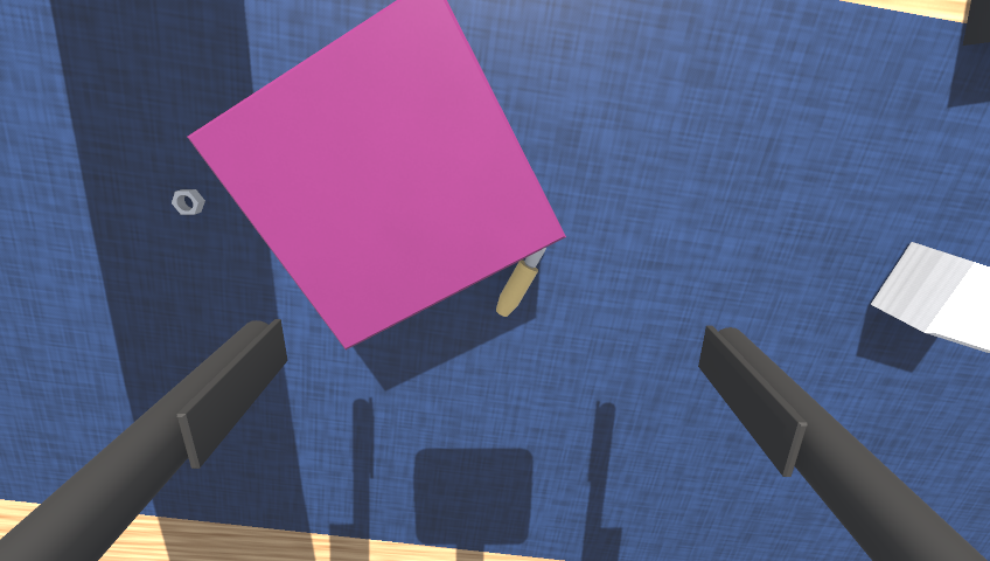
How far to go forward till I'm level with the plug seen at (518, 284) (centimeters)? 8.1
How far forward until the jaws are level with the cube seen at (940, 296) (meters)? 0.065
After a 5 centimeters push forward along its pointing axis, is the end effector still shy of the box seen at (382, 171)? nope
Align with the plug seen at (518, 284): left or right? right
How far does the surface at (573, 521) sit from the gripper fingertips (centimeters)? 19.0
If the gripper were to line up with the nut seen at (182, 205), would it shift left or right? left
